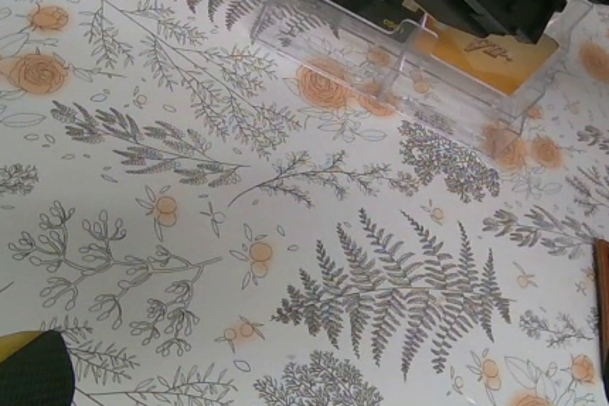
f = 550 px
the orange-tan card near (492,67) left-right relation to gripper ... right
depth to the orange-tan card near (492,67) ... 39.2 cm
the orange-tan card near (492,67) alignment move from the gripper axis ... right 11.5 cm, down 4.5 cm
